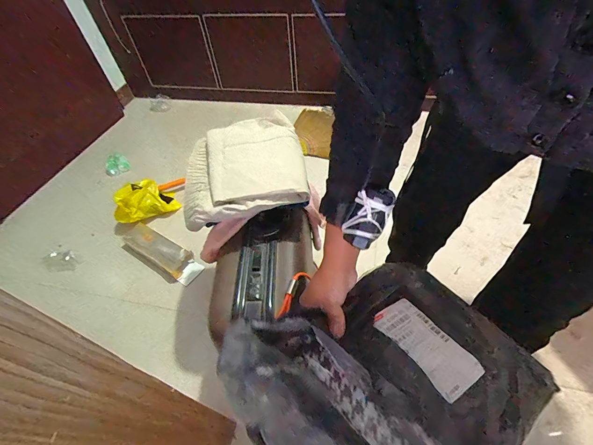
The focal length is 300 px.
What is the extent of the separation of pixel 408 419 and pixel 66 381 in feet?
1.045

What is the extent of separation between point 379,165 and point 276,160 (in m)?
0.271

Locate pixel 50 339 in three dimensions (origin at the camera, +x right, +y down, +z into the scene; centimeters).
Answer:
(-19.8, 9.5, 24.5)

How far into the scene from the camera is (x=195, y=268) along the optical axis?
1.065 m

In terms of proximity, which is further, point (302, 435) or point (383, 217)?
point (383, 217)

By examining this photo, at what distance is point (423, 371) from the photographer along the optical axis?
0.351m

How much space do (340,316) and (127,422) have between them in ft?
0.917

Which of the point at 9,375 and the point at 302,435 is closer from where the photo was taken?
the point at 9,375

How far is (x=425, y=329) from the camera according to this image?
1.321 ft

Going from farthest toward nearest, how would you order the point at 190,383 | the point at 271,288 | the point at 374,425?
the point at 190,383, the point at 271,288, the point at 374,425

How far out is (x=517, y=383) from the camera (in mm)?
357

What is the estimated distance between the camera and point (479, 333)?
0.409 metres

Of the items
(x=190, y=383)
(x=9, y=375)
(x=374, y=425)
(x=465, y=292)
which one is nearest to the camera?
(x=9, y=375)

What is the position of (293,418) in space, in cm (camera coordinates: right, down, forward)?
(-0.2, 19.0, 29.3)

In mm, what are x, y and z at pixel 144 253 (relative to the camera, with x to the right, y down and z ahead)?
(-543, 111, 1085)

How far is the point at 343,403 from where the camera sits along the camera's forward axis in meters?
0.335

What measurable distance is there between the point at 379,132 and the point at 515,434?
0.364 metres

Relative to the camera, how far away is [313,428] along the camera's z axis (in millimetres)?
290

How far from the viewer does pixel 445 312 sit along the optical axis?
1.419 feet

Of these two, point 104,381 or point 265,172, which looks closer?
point 104,381

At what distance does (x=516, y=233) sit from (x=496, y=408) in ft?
3.023

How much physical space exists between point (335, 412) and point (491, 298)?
1.352ft

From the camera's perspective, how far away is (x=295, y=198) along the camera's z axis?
563 mm
